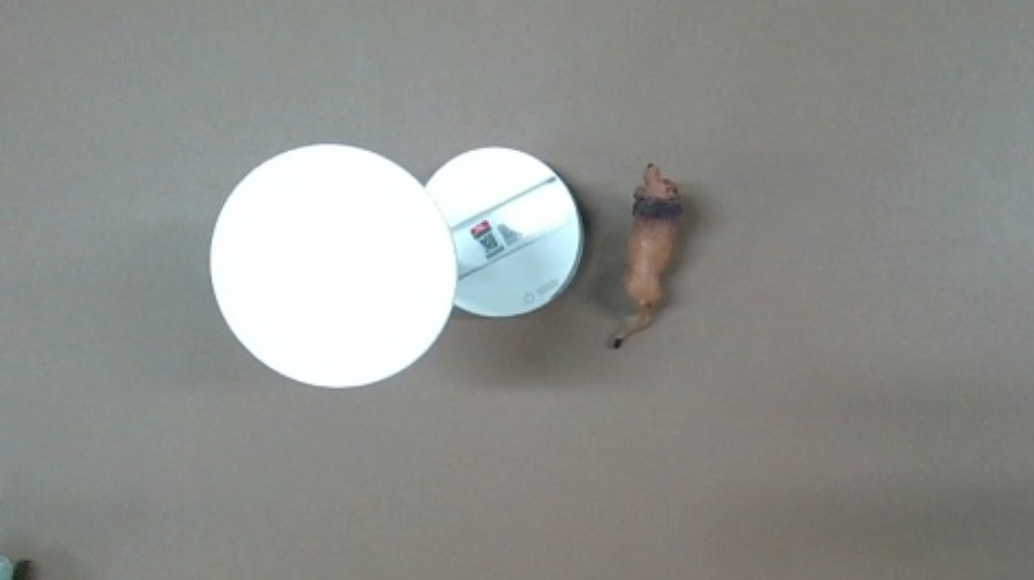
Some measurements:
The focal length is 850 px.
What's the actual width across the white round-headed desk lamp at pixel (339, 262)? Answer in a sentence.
The white round-headed desk lamp at pixel (339, 262) has a width of 0.101 m.
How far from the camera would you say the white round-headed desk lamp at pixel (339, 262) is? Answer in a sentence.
From the viewpoint of this photo, the white round-headed desk lamp at pixel (339, 262) is 0.411 m away.
